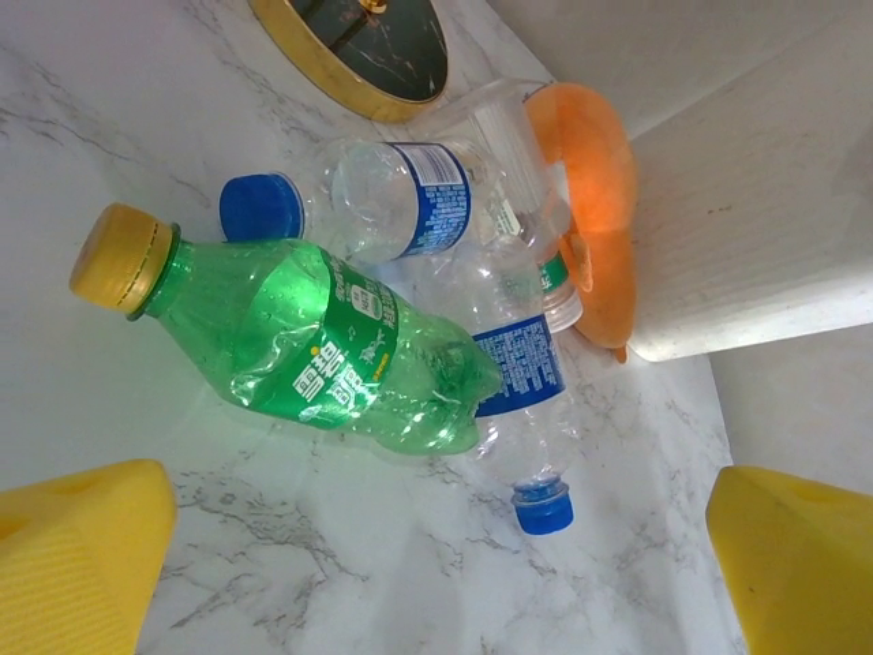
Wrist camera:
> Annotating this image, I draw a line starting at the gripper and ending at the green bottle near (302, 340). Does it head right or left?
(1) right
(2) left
2
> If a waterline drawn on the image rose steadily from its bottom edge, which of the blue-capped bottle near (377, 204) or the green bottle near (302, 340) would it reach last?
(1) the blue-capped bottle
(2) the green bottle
1
